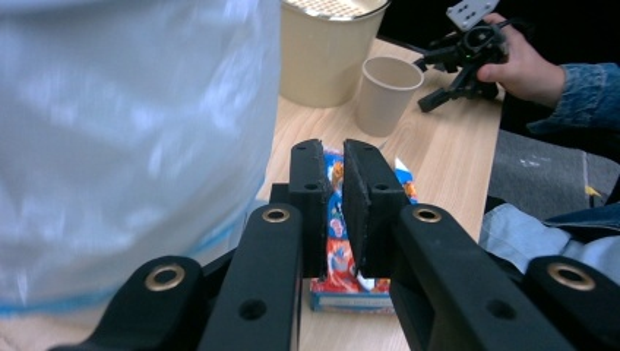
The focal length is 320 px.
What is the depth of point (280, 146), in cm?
38.7
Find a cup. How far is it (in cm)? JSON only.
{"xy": [392, 78], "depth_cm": 41.5}
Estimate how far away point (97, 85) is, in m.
0.08
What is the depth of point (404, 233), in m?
0.07
